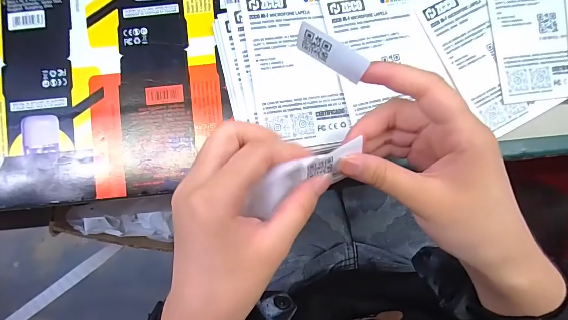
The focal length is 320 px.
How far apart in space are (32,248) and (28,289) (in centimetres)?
14.6

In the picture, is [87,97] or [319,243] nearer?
[87,97]

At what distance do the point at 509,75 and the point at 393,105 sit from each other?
0.133 m

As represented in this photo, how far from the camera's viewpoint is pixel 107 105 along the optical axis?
25.7 cm

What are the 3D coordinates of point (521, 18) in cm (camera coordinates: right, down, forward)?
(18.3, -10.9, 24.6)

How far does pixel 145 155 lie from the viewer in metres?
0.255

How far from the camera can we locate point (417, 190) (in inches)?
6.49

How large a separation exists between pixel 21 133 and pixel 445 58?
342mm

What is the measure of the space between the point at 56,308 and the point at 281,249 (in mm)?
1265

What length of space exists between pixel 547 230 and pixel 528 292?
0.956 meters

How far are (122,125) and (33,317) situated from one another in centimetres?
121.1

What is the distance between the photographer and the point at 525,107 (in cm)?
24.4

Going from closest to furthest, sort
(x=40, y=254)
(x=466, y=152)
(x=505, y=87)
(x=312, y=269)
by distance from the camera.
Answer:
(x=466, y=152) → (x=505, y=87) → (x=312, y=269) → (x=40, y=254)

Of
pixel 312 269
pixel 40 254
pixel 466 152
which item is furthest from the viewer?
pixel 40 254

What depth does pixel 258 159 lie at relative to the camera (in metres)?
0.158

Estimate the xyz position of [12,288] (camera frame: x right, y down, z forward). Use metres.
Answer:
(-0.902, 0.425, 1.054)

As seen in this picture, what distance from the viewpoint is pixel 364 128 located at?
184mm

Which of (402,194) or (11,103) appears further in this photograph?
(11,103)

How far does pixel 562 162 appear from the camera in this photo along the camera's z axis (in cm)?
59.3

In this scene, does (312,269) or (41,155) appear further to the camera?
(312,269)

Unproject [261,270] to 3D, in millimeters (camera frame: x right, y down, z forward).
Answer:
(-11, 55, 158)

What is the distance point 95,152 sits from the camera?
257 mm

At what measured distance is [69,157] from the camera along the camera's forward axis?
25.7cm
